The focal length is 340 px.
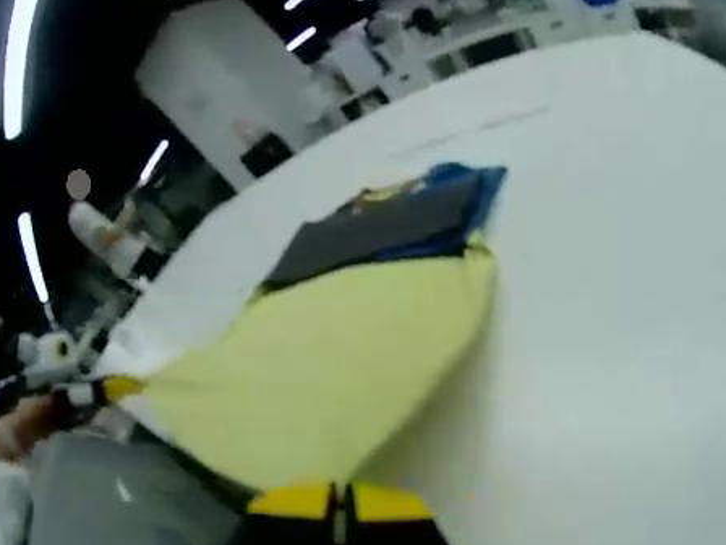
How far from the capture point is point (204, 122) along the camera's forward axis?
9.105ft

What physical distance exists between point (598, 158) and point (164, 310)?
104.7 centimetres

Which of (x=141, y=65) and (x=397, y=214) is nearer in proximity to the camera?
(x=397, y=214)

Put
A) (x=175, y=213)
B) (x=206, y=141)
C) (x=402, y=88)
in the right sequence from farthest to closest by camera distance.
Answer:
1. (x=175, y=213)
2. (x=206, y=141)
3. (x=402, y=88)

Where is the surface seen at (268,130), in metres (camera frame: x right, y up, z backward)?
(-0.785, 1.256, -2.697)

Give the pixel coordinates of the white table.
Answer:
(660, 276)

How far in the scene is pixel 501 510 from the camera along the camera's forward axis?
12.8 cm

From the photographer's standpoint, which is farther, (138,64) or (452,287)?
(138,64)

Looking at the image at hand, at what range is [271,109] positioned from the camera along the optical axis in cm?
266.2

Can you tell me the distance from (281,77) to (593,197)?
3.281 meters

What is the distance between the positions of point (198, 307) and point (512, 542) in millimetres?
699

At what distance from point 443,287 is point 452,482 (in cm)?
15.0

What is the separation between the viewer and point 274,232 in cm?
70.0

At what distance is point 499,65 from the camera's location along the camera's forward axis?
82.6 cm

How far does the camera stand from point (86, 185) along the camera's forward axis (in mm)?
4074

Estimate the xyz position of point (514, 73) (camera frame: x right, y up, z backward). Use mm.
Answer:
(377, 502, -679)

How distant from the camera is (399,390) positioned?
0.208m

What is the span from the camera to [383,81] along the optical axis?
2.237 metres
